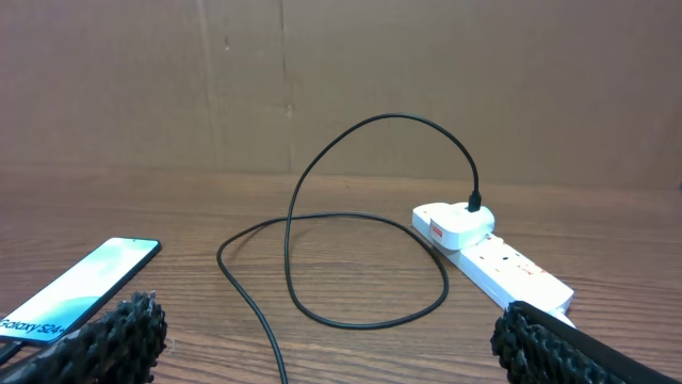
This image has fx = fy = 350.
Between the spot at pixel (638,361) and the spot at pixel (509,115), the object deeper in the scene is the spot at pixel (509,115).
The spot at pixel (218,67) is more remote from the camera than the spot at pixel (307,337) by 28 centimeters.
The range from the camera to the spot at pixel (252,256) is 42 centimeters.
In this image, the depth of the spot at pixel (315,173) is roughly 65 centimeters.
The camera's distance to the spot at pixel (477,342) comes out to 30 centimeters.
